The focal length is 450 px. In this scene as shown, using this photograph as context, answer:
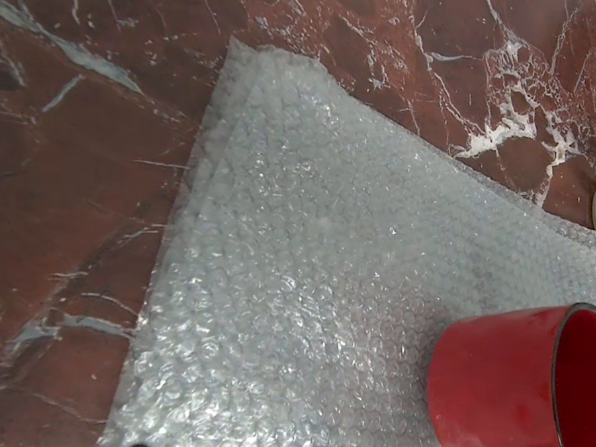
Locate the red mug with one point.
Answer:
(497, 394)

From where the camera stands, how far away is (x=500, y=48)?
358 mm

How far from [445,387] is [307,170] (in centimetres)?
14.1

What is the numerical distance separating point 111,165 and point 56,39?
54 millimetres

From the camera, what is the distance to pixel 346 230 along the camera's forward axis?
26.9 centimetres

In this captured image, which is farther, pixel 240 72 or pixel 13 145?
pixel 240 72

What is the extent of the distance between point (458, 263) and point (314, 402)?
0.444ft

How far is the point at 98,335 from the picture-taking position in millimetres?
209

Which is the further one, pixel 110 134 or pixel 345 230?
pixel 345 230

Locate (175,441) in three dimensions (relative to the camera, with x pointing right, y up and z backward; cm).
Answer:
(-5.1, -8.9, -21.5)

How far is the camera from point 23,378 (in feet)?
0.647

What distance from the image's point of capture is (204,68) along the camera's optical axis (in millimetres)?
240

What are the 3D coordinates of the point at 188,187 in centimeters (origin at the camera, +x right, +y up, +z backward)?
(-5.0, 1.7, -23.0)

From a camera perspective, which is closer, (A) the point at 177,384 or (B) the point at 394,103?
(A) the point at 177,384

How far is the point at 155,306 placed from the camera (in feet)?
0.717

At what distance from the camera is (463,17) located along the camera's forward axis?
1.115ft

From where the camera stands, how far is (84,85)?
0.708 feet

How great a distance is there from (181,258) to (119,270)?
1.02 inches
